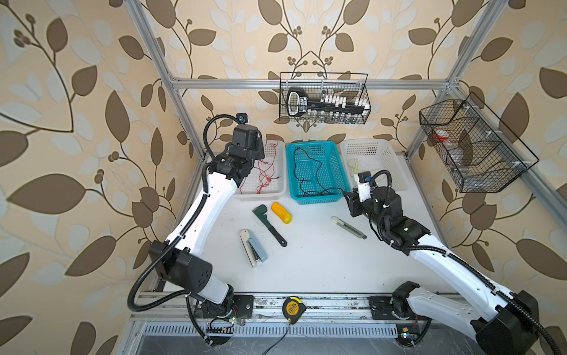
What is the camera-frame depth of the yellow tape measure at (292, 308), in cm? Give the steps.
Actual size ~ 6.9 cm
Opposite edges: (285, 316), (300, 300)
Apparent size = sqrt((300 - 285)**2 + (316 - 300)**2) = 22 px
Focal length ~ 220 px
Distance = focal length * actual size / apparent size = 220 * 6.9 / 22 = 69.0 cm
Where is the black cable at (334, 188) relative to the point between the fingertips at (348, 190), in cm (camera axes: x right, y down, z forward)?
0.5, 1.0, 28.4
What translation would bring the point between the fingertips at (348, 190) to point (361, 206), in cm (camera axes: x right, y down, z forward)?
1.0, 4.4, -10.6
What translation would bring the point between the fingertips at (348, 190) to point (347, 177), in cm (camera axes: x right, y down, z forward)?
4.9, -4.2, 21.5
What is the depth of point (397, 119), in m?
1.087
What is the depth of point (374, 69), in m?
0.899
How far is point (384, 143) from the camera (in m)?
1.137
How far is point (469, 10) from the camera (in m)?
0.747
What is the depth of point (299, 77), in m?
0.921
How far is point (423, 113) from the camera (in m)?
0.858
